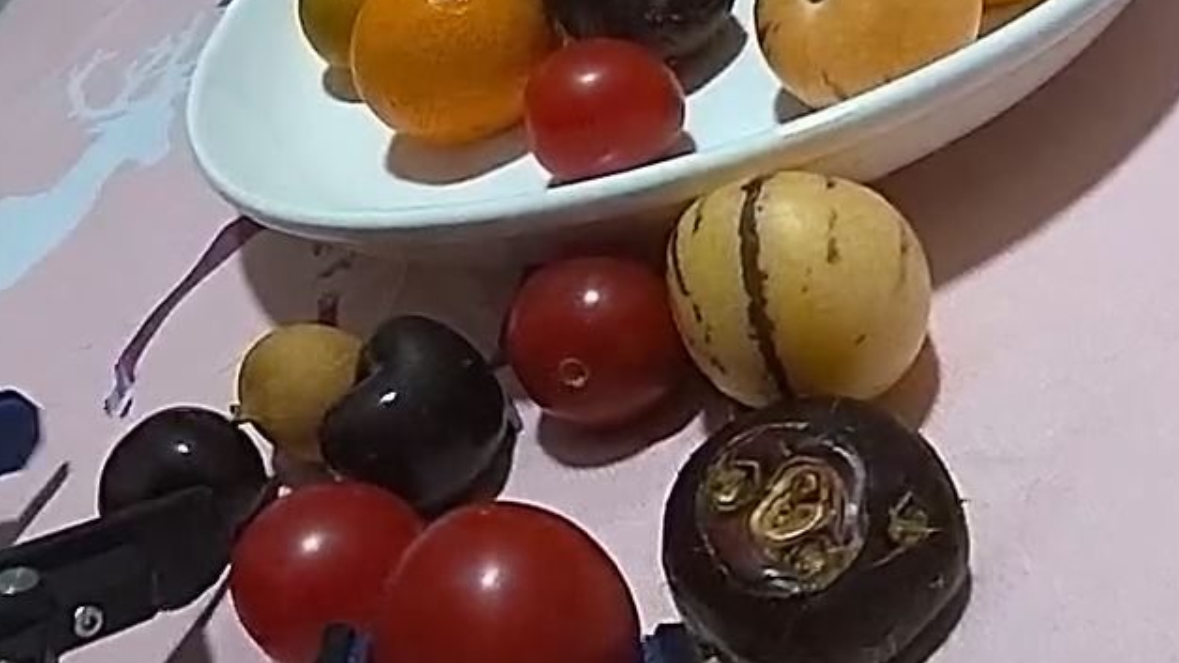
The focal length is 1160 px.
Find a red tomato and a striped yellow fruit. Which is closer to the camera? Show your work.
Red tomato: at (513, 633), depth ≈ 11.3 cm
Striped yellow fruit: at (795, 278), depth ≈ 15.1 cm
Compare the depths: 11.3 < 15.1
Closer to the camera: red tomato
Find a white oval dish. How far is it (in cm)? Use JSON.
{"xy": [273, 134], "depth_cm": 28.1}
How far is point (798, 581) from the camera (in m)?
0.135
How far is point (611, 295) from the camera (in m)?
0.179
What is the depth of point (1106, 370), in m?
0.156
